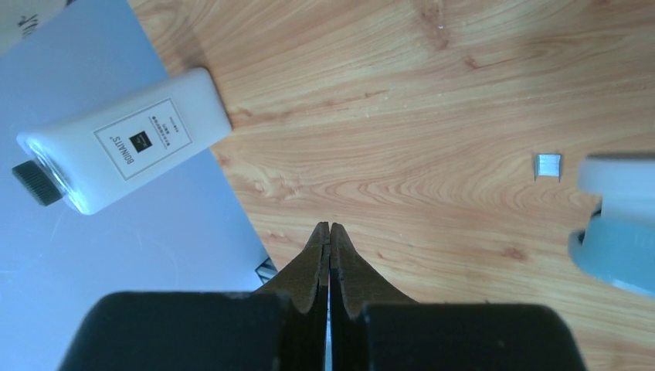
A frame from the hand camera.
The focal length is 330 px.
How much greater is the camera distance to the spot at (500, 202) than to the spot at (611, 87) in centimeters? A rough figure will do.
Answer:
The gap is 7 centimetres.
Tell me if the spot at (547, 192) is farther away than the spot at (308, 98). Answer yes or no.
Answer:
No.
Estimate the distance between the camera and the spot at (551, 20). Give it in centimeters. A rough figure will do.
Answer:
Looks like 16 centimetres.
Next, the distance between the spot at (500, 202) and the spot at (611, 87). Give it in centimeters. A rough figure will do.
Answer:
Close to 9 centimetres.
